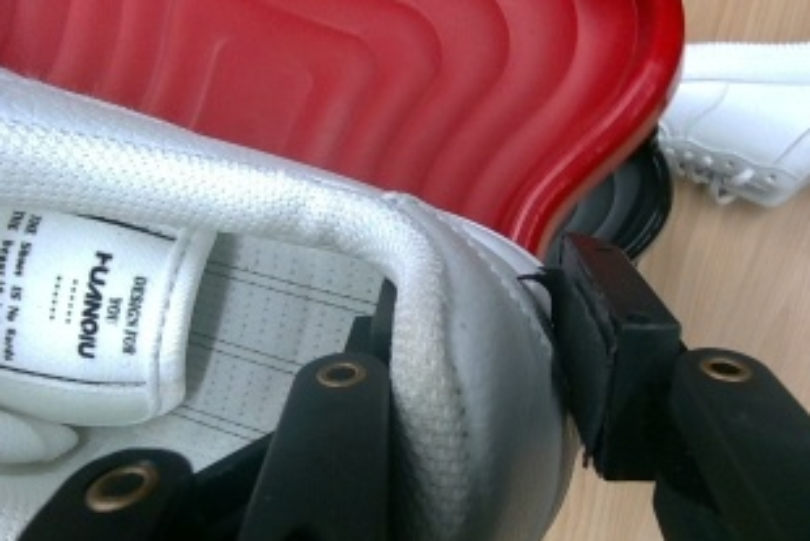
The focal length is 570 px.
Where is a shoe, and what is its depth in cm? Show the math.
Location: (787, 116)
Edge pixels: (796, 46), (802, 187)
Apparent size = √((802 - 796)² + (187 - 46)²) = 141 px
Physical size ≈ 10.4 cm
Distance = focal length · physical size / apparent size = 570 · 10.4 / 141 = 42.0 cm
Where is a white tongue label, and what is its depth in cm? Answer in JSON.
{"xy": [61, 291], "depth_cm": 14.1}
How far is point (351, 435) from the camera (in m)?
0.065
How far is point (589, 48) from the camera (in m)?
0.235
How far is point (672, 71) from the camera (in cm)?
22.6
